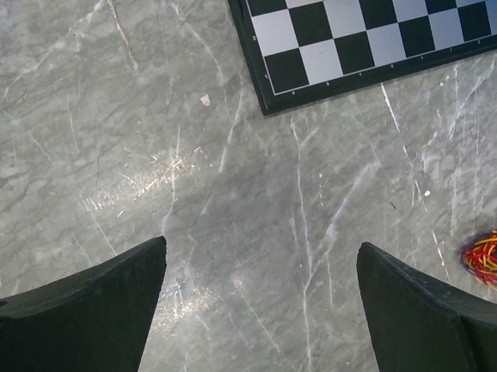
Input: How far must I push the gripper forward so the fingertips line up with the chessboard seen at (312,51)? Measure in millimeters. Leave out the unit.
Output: 234
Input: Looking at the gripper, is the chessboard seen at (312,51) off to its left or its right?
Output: right
